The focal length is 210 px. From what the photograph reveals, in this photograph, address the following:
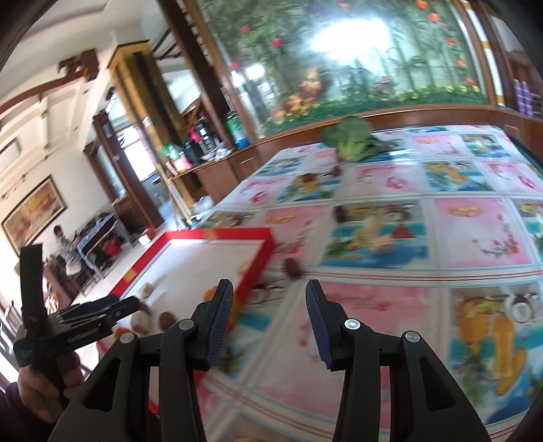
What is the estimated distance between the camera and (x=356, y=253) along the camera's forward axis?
220 mm

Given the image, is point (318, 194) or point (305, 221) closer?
point (305, 221)

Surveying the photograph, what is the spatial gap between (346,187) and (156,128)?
212.7 cm

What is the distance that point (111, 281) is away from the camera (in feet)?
7.778

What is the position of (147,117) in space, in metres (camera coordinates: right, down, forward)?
(-1.239, -1.146, 1.645)

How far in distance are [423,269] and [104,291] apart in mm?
3320

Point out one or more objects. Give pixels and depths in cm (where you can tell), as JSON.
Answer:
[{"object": "flowered tablecloth", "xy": [475, 238]}, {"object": "tray", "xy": [261, 258], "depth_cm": 25.5}]

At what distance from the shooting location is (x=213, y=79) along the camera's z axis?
4.494 feet

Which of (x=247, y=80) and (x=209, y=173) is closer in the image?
(x=247, y=80)

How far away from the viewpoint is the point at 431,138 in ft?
1.189

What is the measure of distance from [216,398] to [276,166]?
57.9 cm

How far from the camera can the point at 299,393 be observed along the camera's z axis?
121 millimetres

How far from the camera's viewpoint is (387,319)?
0.142 meters

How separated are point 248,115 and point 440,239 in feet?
5.034

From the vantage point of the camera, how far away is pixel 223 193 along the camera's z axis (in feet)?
5.734

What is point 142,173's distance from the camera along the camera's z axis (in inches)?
144.83

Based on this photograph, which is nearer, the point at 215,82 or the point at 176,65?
the point at 215,82

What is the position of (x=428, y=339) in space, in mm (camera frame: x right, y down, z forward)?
(122, 84, 109)
